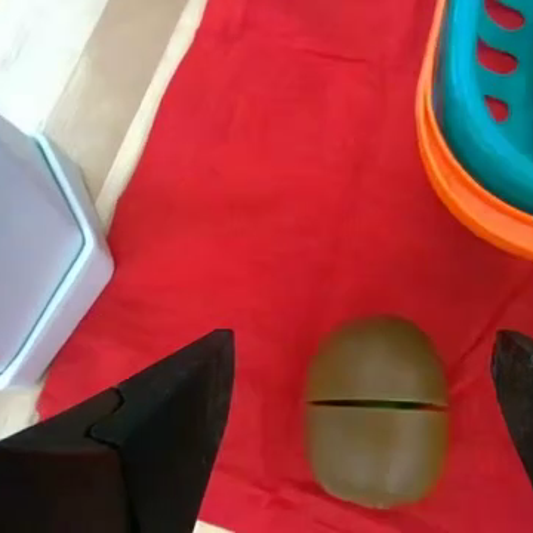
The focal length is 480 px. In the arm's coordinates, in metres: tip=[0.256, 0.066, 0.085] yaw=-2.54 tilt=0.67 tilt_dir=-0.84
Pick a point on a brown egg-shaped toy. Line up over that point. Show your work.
Brown egg-shaped toy: at (375, 397)
Spot straight below the gripper: (370, 375)
Error right in the image ~ 0.001 m
Error up in the image ~ -0.007 m
Image right, in the arm's axes = (cos(yaw), sin(yaw)) = (cos(-2.54), sin(-2.54)) = (-0.824, -0.566)
Image up, in the arm's axes = (-sin(yaw), cos(yaw)) = (0.566, -0.824)
Move = error right * image right + error up * image up = 0.001 * (-0.824, -0.566) + (-0.007) * (0.566, -0.824) = (-0.005, 0.005) m
Target = tip + move = (0.256, 0.066) + (-0.005, 0.005) = (0.251, 0.071) m
Distance to move = sqrt((-0.005)**2 + 0.005**2) = 0.007 m
Lined up before moving (within 0.02 m)? 0.007 < 0.02, so yes
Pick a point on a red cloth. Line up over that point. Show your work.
Red cloth: at (286, 234)
Spot straight below the gripper: (370, 375)
Error right in the image ~ -0.035 m
Error up in the image ~ 0.065 m
Image right, in the arm's axes = (cos(yaw), sin(yaw)) = (cos(-2.54), sin(-2.54)) = (-0.824, -0.566)
Image up, in the arm's axes = (-sin(yaw), cos(yaw)) = (0.566, -0.824)
Move = error right * image right + error up * image up = -0.035 * (-0.824, -0.566) + 0.065 * (0.566, -0.824) = (0.066, -0.034) m
Target = tip + move = (0.256, 0.066) + (0.066, -0.034) = (0.322, 0.032) m
Distance to move = sqrt(0.066**2 + (-0.034)**2) = 0.074 m
Lined up before moving (within 0.02 m)? 0.074 >= 0.02, so no
